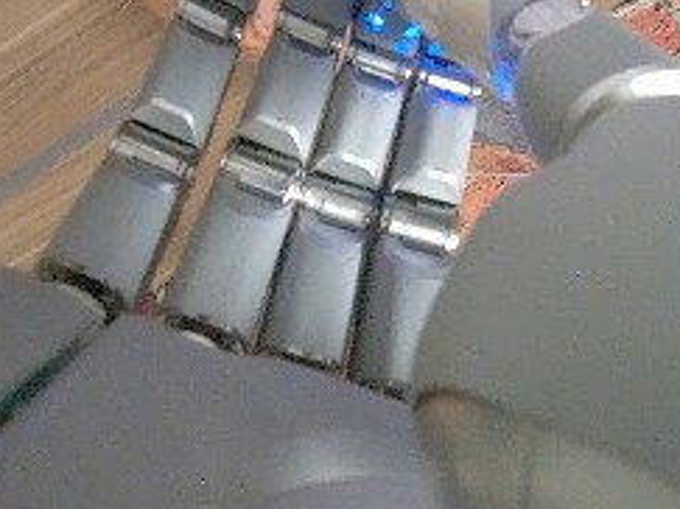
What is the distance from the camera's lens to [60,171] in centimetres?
45.2

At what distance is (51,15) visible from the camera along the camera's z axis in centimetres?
33.8

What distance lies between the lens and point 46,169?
0.44 metres

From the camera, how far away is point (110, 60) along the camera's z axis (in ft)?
1.25

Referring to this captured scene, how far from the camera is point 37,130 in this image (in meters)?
0.41

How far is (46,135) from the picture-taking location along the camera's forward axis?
0.42 meters

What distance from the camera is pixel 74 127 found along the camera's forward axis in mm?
420
